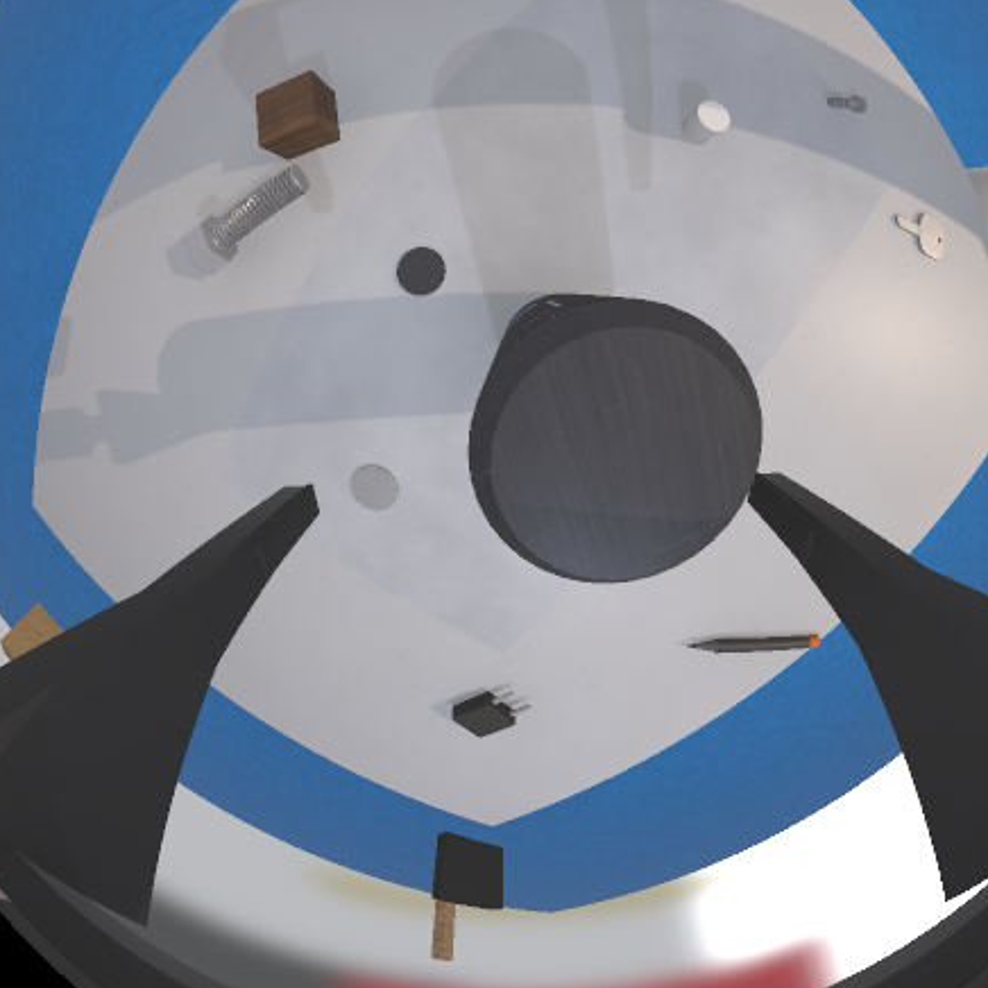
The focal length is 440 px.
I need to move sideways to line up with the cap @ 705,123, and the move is 0.073 meters to the right.
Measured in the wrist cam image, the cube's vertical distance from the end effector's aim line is 0.129 meters up.
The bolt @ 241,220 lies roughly 0.181 meters from the fingertips.
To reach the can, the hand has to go right.
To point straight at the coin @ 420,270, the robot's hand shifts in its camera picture up.
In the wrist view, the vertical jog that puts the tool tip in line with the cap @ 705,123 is 0.122 meters up.
